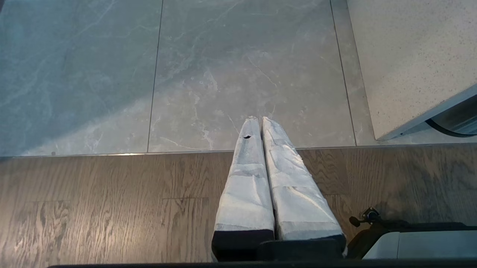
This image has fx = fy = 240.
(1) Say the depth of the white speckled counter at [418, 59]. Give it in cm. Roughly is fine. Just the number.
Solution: 52
